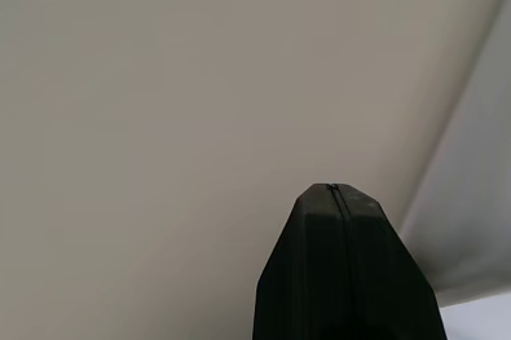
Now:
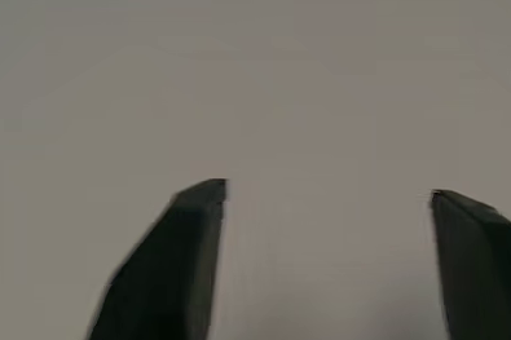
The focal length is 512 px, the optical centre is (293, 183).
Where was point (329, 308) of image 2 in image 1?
[231, 219]
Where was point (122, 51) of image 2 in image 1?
out of view
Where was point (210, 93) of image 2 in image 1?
[54, 1]
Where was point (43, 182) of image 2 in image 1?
out of view
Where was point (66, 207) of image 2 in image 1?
out of view
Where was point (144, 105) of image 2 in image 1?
out of view
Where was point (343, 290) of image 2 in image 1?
[243, 196]
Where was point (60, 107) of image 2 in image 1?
out of view
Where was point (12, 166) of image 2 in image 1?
out of view
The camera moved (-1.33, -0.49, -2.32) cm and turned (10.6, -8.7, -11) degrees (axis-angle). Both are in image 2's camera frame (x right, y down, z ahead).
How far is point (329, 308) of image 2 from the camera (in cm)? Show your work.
Same point in image 1: (231, 219)
Lens distortion: small
Corrected for the turn = (231, 219) rotated by (-10.6, 8.7, 11) degrees = (293, 310)
Shift in x = 293 - 329 = -36 px
Pixels from centre = 293 - 293 = 0 px
Depth = (focal length * move right - pixels from centre * move ahead) / shift = (512 * (-1.33) - 0 * (-2.32)) / (-36) = (-680.96 - 0) / (-36) = -680.96 / (-36) = 18.9 cm
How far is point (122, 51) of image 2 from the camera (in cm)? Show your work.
Same point in image 1: out of view, so can't triangulate
Depth by eye ≈ 34.3 cm
